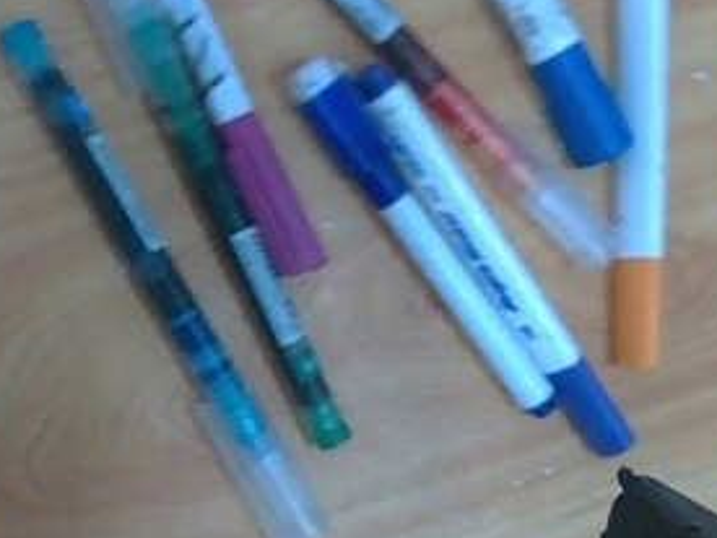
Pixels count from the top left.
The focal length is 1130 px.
Q1. What's nearer the camera in this picture, the spot at pixel <120, 513> or the spot at pixel <684, 191>?
A1. the spot at pixel <120, 513>

Q2. What depth would a depth sensor at the camera report for the spot at pixel <136, 461>?
A2. about 26.8 centimeters

Q3. What distance separates the spot at pixel <196, 219> from the camera?
A3. about 27.5 centimeters

Q4. I'd like the distance from the camera to the spot at pixel <380, 297>.
A4. about 29.1 centimeters

Q5. For this image, determine the depth of the spot at pixel <115, 201>.
A5. about 25.9 centimeters

